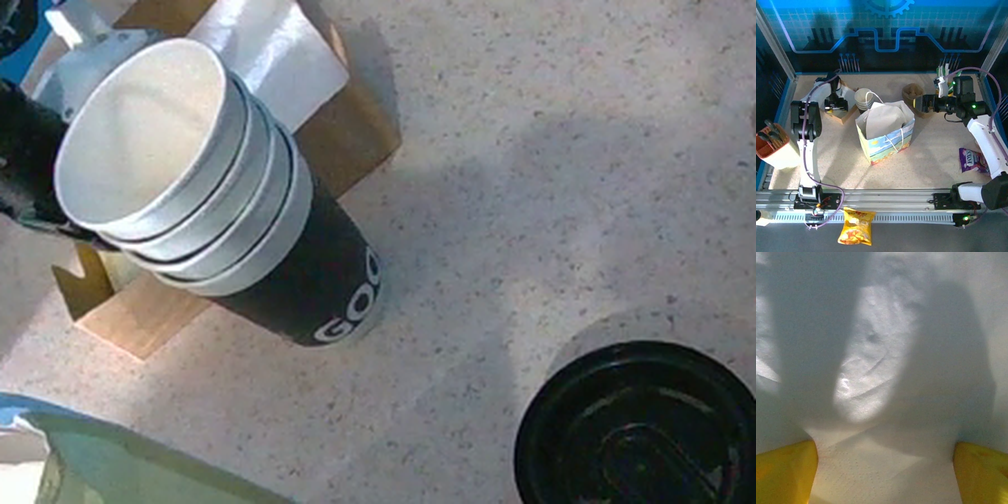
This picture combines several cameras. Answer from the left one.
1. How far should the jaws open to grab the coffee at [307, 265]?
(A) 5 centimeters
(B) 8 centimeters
(B)
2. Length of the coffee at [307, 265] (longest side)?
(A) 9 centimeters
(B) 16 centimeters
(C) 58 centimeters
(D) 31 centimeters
(B)
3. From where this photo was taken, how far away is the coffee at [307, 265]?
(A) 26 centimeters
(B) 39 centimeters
(B)
